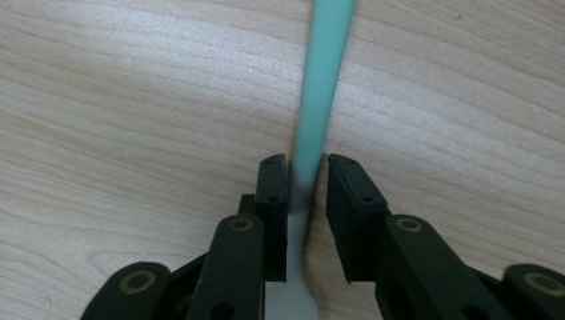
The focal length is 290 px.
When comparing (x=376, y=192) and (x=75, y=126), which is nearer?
(x=376, y=192)

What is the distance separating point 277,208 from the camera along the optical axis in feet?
0.24

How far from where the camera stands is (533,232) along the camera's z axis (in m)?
0.12

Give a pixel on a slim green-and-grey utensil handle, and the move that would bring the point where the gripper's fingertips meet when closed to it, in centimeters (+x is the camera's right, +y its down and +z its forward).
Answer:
(323, 80), offset (0.6, -3.5, -0.9)

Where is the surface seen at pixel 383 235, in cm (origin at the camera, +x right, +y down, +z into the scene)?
(2.5, 1.9, 7.2)

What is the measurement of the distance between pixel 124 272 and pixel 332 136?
81 millimetres

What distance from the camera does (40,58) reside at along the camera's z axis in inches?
4.30

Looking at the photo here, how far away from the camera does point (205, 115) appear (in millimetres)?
111

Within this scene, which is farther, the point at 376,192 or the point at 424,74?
the point at 424,74

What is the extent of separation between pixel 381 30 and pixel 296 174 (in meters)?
0.06

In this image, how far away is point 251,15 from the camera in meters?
0.11

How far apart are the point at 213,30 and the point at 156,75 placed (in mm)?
28

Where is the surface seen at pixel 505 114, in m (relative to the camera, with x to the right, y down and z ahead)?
(0.085, -0.017, 0.110)

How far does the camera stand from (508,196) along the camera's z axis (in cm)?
11.3

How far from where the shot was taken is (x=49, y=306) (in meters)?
0.12

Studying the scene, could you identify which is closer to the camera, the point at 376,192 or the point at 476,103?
the point at 376,192

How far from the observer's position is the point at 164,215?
11.6cm
